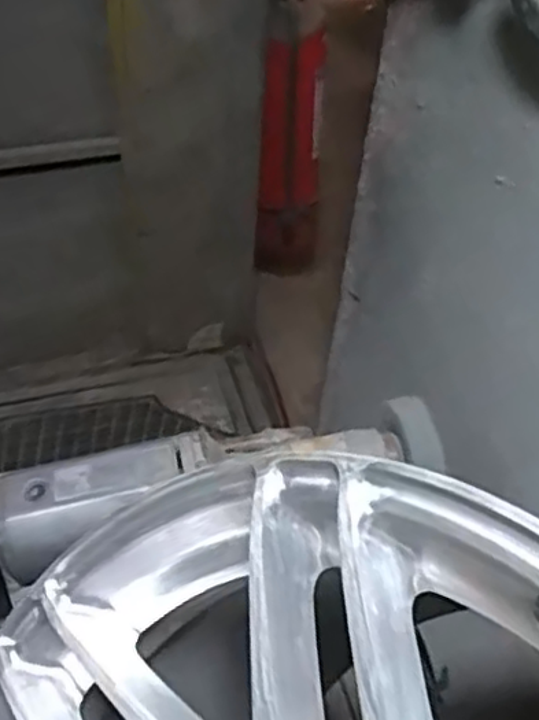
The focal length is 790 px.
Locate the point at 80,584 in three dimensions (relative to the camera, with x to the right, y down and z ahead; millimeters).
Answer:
(-104, 123, 431)

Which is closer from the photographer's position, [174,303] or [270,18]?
[270,18]

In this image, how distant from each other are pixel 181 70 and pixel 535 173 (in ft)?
2.840

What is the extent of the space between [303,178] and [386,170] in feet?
2.172

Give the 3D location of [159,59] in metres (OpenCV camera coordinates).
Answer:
(-0.191, -0.522, 1.340)

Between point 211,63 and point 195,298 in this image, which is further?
point 195,298

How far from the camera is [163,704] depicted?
40.7 centimetres

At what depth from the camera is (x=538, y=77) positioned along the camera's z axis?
0.632 metres

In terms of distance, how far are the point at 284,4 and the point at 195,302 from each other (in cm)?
59.7

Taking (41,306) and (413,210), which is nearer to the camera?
(413,210)

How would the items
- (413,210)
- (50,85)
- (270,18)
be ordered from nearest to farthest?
(413,210) < (50,85) < (270,18)

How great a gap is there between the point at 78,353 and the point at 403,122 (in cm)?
96.7

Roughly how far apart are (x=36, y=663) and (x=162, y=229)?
3.858 feet

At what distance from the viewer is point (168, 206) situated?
150.6cm

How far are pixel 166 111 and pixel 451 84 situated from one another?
2.547 feet

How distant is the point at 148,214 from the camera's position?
1.499 m

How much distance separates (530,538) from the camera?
277 millimetres

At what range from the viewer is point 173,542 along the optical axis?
1.352 ft

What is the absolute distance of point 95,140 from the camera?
52.53 inches

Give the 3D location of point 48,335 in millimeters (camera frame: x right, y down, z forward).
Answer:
(-445, -51, 1557)

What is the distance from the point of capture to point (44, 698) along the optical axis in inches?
17.24

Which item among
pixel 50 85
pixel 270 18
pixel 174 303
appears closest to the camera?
pixel 50 85

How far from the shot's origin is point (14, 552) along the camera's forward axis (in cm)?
61.8
